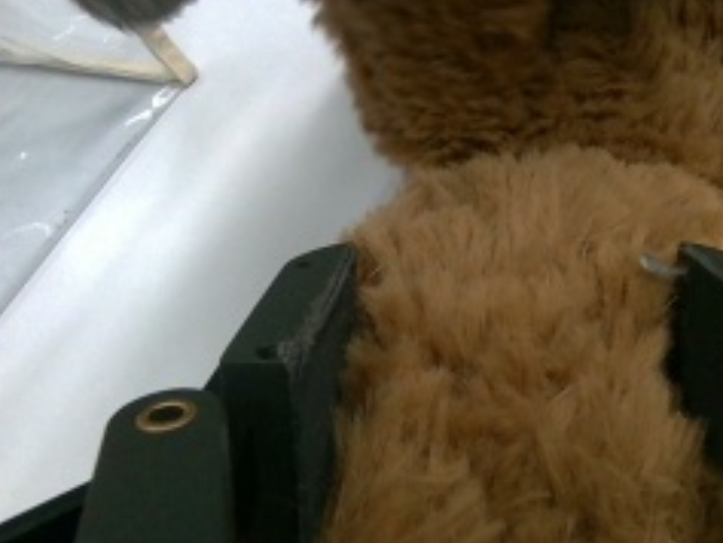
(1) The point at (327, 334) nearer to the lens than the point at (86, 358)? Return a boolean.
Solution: true
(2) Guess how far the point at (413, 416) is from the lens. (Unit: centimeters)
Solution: 8.6
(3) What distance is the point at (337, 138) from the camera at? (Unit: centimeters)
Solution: 27.8
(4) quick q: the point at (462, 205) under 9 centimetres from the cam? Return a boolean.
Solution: false
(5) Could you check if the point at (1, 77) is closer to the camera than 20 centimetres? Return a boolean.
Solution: false
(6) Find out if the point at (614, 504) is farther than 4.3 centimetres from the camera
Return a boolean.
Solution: true
